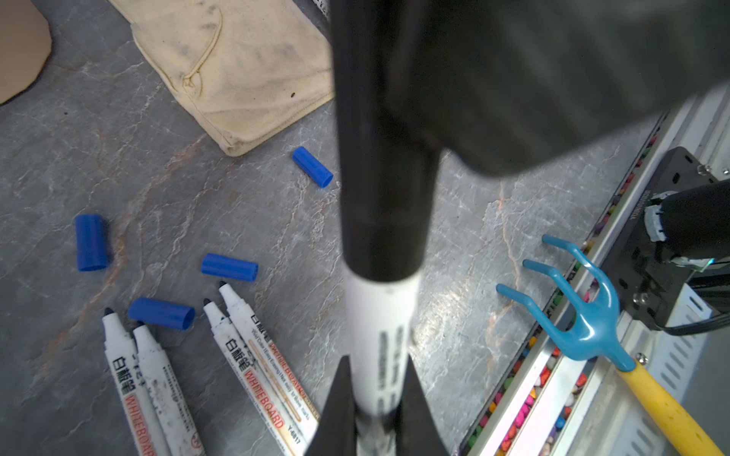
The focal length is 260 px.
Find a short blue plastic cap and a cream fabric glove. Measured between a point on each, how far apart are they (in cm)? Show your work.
Short blue plastic cap: pixel (221, 266), depth ≈ 17.8 cm
Cream fabric glove: pixel (239, 57), depth ≈ 22.1 cm
Gap in the image plane ≈ 16.2 cm
Depth gap = 22.1 − 17.8 = 4.3 cm
Straight-line distance = √(gap in the image plane² + depth gap²) = √(16.2² + 4.3²) = 16.8 cm
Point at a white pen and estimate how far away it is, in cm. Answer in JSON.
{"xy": [120, 352], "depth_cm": 15.8}
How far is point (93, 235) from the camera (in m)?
0.17
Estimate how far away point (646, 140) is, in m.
0.29
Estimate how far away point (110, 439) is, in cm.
15.8
